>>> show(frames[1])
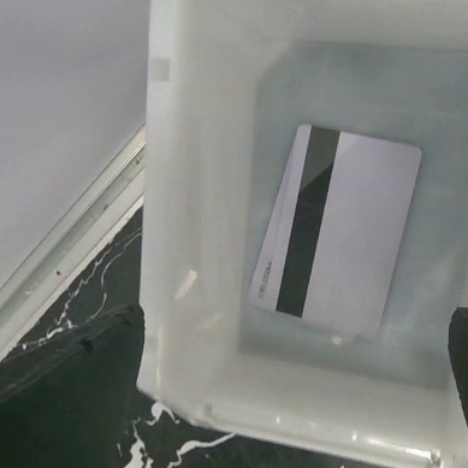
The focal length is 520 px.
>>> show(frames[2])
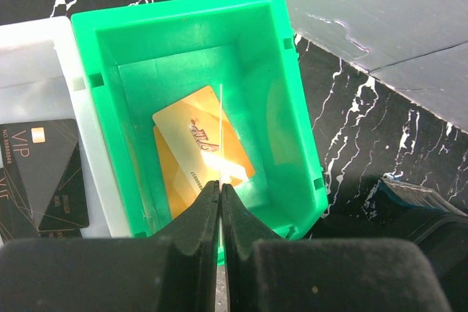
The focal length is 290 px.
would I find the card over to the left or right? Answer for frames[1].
right
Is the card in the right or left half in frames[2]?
left
